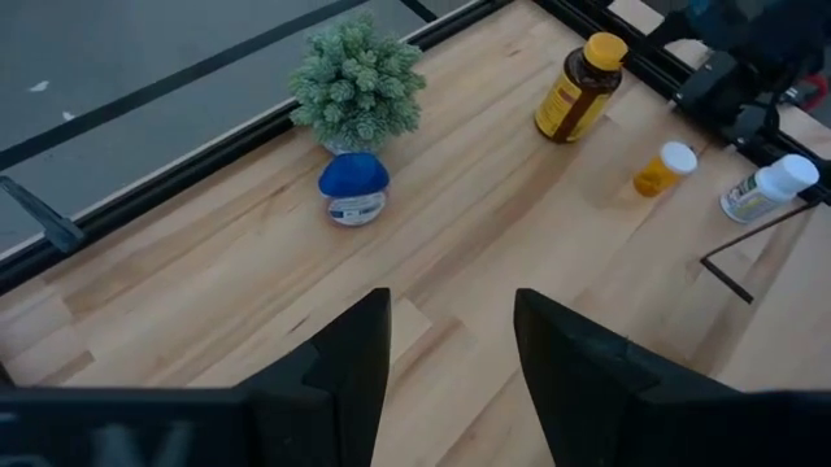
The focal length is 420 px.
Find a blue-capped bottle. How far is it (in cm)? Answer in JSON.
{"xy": [353, 182], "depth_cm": 40.4}
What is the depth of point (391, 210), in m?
0.495
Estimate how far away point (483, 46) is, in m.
0.651
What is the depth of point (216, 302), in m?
0.418
